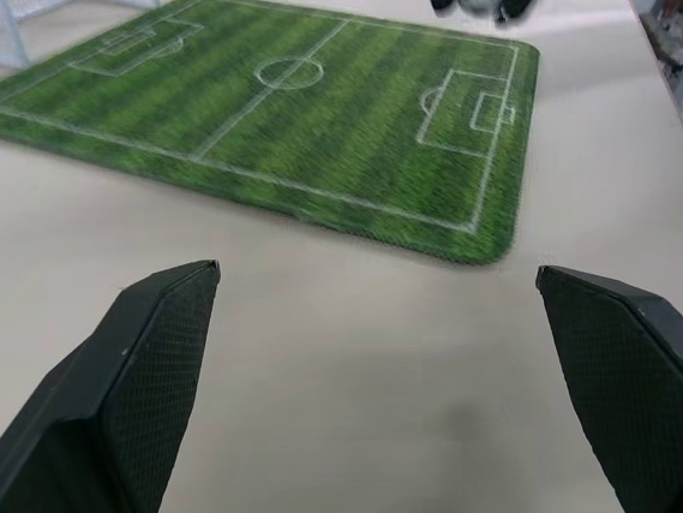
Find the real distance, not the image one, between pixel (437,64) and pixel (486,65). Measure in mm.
27 millimeters

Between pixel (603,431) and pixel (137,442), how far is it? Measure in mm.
72 millimeters

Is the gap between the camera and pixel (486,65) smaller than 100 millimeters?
no

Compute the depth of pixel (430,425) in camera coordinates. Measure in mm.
106 millimeters

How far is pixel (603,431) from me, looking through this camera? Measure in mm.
77 millimeters

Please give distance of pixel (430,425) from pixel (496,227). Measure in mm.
76 millimeters

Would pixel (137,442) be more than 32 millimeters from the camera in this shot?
yes

